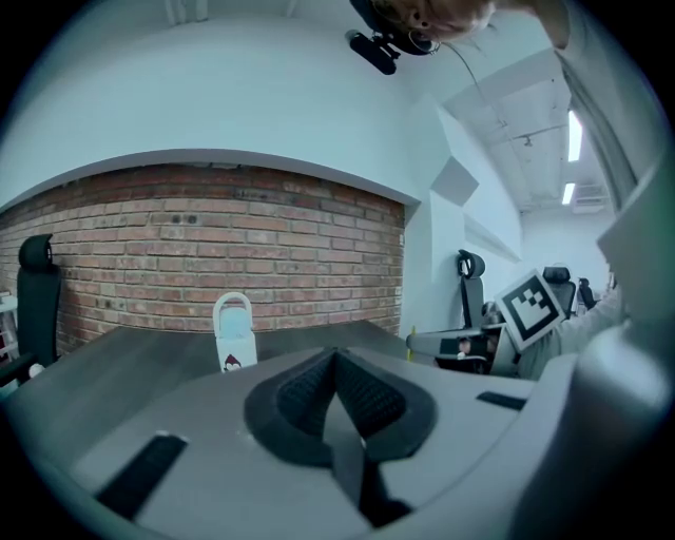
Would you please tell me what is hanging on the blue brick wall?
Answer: The brick wall is actually reddish-brown rather than blue, and nothing appears to be hanging on it.
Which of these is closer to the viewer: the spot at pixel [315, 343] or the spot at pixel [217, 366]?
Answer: spot at pixel [217, 366]
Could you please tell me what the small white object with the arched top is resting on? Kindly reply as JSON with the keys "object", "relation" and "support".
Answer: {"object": "small white object with an arched top", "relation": "on", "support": "dark tabletop"}
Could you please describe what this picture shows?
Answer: A fisheye view from a gripper shows its dark jaws in front of a table with a small white object on it, in a room with a brick wall, office chairs and part of a person's face at the top.
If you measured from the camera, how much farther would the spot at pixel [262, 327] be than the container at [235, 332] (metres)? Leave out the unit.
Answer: 0.312
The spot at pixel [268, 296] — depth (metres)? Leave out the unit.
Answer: 0.603
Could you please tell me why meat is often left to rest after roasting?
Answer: Resting lets the juices settle back through the meat, so it loses less of them when it is carved.
